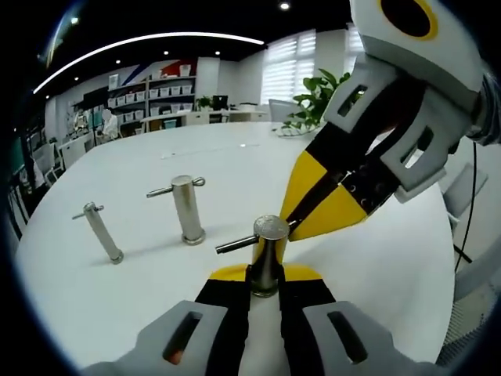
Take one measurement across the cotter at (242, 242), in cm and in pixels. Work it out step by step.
True span ≈ 2.4 cm
Edge pixels: (216, 251), (259, 237)
Apparent span = √((259 - 216)² + (251 - 237)²) = 45 px
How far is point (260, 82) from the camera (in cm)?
374.3
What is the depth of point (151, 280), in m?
0.102
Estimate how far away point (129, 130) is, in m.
3.399
